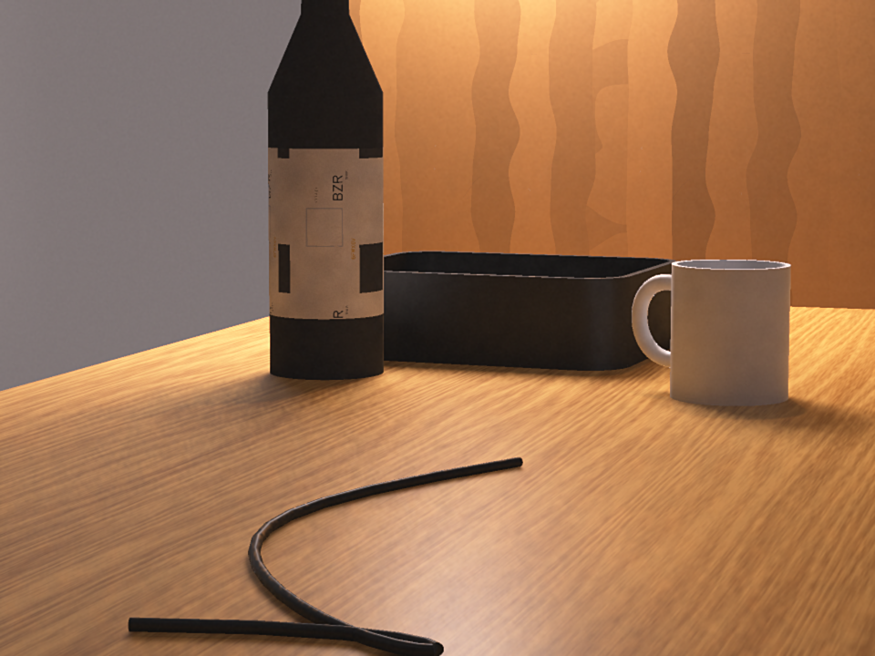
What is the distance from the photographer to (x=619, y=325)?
1.430m

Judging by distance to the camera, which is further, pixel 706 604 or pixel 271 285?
pixel 271 285

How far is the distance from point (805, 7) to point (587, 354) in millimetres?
521

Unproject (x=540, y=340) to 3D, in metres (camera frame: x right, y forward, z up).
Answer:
(0.069, 1.434, -0.008)

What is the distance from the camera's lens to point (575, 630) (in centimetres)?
75.1

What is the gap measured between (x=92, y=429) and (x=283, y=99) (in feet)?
0.955

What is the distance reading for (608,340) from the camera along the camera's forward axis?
1.426 m

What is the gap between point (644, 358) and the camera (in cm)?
148.1

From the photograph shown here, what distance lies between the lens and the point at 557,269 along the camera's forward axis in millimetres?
1609

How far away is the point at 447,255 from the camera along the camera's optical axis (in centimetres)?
164.0

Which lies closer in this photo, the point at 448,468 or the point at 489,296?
the point at 448,468

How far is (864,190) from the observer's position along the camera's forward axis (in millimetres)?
1803

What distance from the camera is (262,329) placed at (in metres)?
1.662

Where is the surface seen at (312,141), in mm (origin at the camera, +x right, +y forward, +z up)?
(-81, 1363, 120)

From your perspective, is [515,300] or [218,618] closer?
[218,618]

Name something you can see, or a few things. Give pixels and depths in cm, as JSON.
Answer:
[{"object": "mug", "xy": [722, 331], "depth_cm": 126.8}]

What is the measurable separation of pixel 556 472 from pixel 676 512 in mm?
110

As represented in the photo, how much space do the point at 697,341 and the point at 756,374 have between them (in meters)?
0.040
